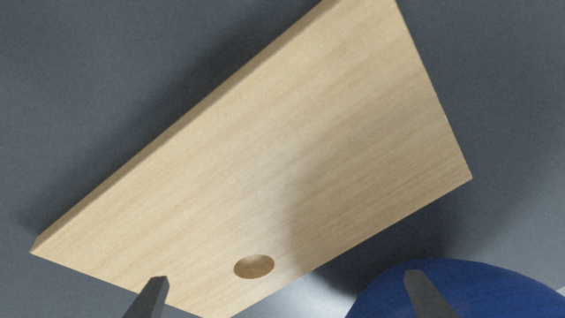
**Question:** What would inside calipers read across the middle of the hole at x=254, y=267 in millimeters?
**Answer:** 21 mm

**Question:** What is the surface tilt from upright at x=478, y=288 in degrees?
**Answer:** 21°

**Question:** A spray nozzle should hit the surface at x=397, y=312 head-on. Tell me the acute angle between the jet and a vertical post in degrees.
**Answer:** 64°

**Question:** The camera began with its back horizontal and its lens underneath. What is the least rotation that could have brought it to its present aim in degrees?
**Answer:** 40°

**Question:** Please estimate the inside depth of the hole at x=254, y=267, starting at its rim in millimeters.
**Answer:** 6 mm

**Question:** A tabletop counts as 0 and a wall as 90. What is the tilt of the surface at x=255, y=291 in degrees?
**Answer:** 0°

